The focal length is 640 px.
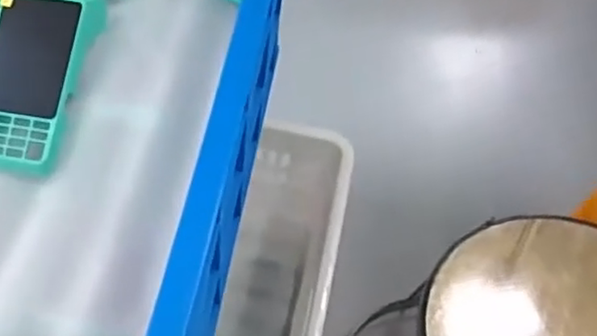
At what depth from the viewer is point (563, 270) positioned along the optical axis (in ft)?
2.460

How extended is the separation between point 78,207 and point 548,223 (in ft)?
1.698

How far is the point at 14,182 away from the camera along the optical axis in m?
0.470

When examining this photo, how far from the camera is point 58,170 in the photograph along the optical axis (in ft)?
1.558

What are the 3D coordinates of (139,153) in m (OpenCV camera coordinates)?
(-0.126, -0.011, 0.488)

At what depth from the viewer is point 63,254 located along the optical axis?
0.443 m

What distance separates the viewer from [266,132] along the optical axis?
883 mm

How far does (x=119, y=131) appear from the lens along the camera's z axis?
1.617 feet

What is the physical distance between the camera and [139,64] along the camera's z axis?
51.5cm

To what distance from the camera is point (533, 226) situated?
0.754 m

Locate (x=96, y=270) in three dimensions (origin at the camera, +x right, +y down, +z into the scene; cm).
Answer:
(-14.7, 7.3, 44.3)

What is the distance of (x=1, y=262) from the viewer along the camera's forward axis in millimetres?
435

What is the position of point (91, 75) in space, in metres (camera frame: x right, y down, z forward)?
(-0.173, -0.077, 0.506)
